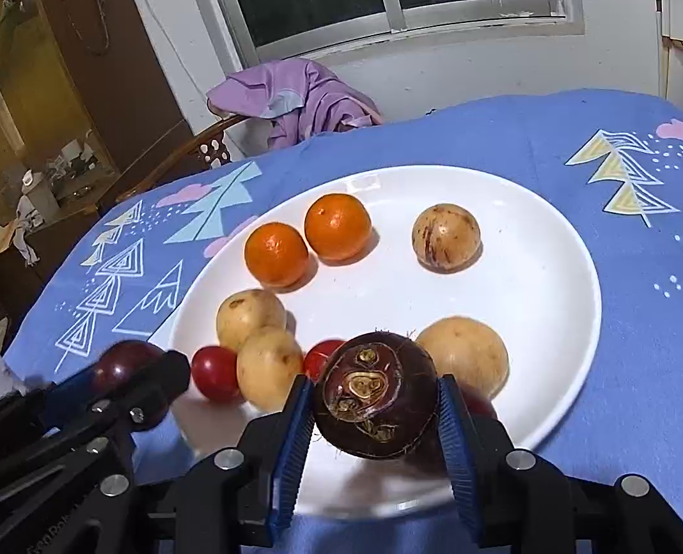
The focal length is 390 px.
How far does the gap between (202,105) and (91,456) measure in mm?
1446

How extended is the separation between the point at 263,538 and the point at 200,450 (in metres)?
0.12

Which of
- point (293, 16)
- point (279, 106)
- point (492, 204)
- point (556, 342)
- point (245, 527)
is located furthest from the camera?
point (293, 16)

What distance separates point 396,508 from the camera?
126mm

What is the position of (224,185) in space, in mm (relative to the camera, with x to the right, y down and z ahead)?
(-143, -111, 457)

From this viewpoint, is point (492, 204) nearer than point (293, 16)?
Yes

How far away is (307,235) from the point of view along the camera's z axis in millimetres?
275

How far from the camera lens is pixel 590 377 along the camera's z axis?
0.557 ft

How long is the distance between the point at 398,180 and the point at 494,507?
269 millimetres

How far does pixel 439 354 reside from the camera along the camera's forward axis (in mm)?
168

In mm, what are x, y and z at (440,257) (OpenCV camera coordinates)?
(60, -12, 234)

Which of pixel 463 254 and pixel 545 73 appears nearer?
pixel 463 254

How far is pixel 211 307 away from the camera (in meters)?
0.27

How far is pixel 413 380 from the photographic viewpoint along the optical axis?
0.358ft

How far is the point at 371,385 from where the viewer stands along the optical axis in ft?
0.36

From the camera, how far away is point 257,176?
17.36 inches

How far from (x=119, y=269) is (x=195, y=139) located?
74.2 cm

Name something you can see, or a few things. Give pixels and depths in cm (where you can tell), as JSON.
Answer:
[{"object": "purple garment", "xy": [298, 97], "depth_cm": 90.9}, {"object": "dark brown water chestnut", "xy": [375, 404]}]
